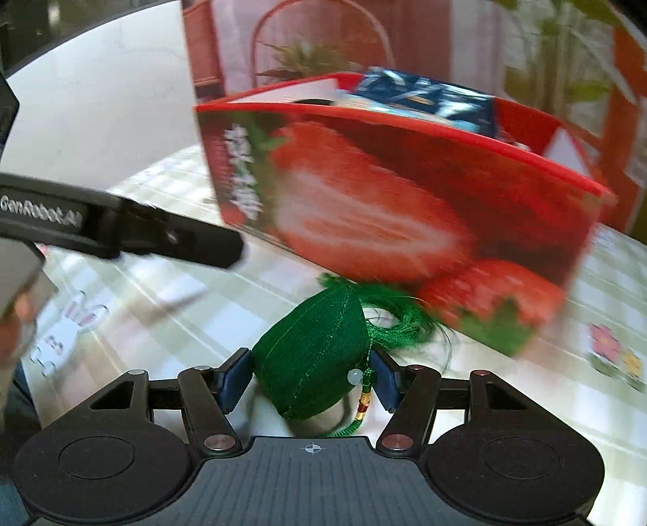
Judging from the image, how far is the tassel @ 311,356 from the checked tablecloth @ 162,308? Give it in cm.
around 16.5 centimeters
Judging from the image, how far is point 51,336 from point 182,79? Give it in cm.
around 106.9 centimeters
Judging from the image, how far is point 436,214 from point 302,60? Give it in cm.
around 62.0 centimeters
Judging from the image, how far is point 303,83 from point 422,312? Give it in cm.
around 29.4 centimeters
The checked tablecloth @ 162,308 or the tassel @ 311,356, which one's closer?
the tassel
Find the depth of point 182,79. Give it in cm.
around 87.8 centimeters
At what distance from the camera does point 436,214 appear? Give it in cm.
around 15.2 centimeters
